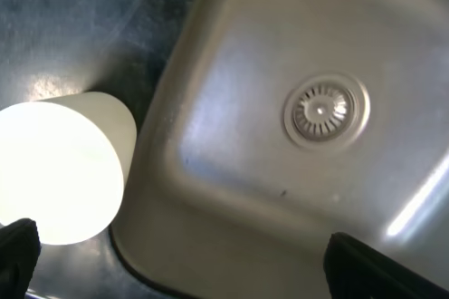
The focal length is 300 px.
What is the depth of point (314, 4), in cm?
20.3
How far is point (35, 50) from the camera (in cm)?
21.3
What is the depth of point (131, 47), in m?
0.211
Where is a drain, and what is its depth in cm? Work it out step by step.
Position in the image: (326, 112)
Endpoints: (285, 111), (368, 111)
Size in the image = 368 - 285 = 83 px
True size ≈ 6.5 cm
Distance = focal length * true size / size in the image = 300 * 6.5 / 83 = 23.5 cm
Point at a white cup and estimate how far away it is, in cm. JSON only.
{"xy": [31, 139], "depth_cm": 13.9}
